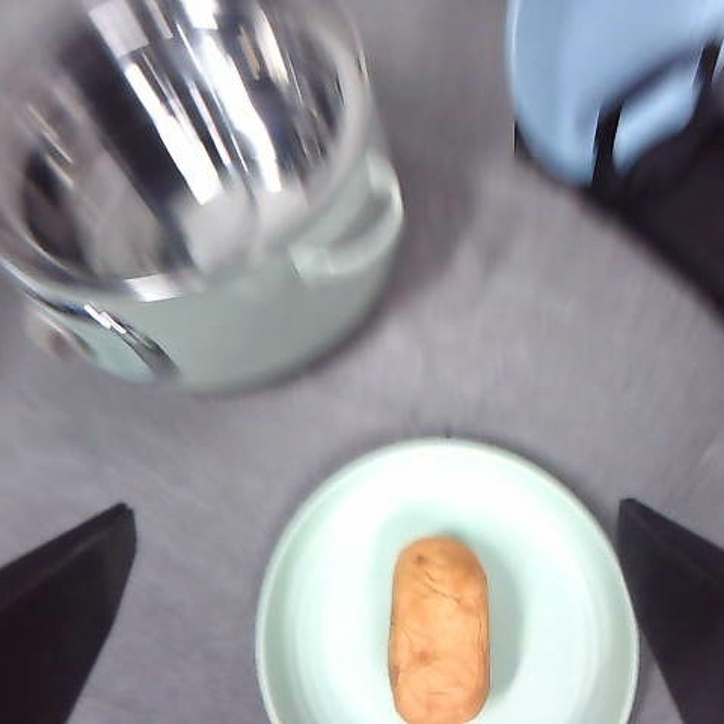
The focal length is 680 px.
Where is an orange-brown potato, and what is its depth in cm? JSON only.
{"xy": [439, 628], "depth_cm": 33.5}
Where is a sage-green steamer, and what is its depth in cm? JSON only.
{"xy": [184, 198], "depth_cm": 49.9}
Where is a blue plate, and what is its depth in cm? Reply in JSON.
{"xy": [605, 77], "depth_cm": 46.5}
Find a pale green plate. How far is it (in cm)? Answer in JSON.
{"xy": [320, 605], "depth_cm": 39.1}
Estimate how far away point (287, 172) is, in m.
0.502
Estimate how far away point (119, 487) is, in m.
0.452
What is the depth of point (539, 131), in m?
0.439
